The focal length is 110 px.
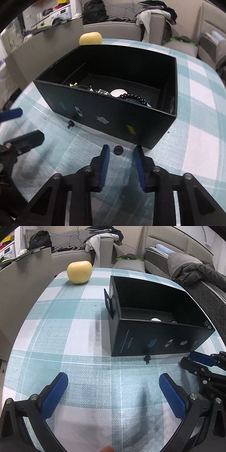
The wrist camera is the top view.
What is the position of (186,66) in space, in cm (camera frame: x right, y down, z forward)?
(21.7, -14.7, 24.8)

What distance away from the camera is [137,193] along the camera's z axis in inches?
3.61

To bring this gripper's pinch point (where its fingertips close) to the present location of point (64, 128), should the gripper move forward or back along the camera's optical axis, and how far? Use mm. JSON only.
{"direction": "forward", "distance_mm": 23}

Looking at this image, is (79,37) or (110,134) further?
(79,37)

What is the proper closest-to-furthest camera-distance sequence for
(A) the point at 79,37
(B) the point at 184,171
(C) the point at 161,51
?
(B) the point at 184,171 < (C) the point at 161,51 < (A) the point at 79,37

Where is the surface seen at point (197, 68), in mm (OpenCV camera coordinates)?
(273, -156, 250)

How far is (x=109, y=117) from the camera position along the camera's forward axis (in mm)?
102

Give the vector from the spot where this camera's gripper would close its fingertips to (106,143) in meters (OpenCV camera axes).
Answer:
(-0.022, -0.007, 0.006)

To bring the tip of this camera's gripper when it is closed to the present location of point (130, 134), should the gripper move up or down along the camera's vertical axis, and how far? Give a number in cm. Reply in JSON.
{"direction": "up", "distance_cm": 2.3}

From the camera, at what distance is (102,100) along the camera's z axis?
0.086 metres

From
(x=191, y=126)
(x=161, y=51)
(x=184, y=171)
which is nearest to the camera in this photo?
(x=184, y=171)

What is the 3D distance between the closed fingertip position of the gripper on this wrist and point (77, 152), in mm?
60

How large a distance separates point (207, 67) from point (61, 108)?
0.486 m

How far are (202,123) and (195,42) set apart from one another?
5.756ft

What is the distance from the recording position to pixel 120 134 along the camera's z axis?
121mm

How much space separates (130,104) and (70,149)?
4.05 inches

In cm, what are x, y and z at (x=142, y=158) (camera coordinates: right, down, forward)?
(2.7, 4.2, 9.0)

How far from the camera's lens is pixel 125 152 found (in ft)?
0.404

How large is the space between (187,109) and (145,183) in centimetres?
15.2

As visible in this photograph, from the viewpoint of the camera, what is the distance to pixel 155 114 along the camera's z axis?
0.072 m

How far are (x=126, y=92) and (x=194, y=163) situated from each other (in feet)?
0.505

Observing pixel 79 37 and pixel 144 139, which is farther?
pixel 79 37

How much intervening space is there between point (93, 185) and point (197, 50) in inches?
69.04

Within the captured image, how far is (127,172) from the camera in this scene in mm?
108

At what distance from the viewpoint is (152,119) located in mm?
77

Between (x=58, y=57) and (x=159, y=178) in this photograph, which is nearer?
(x=159, y=178)

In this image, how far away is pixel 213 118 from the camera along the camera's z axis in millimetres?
138
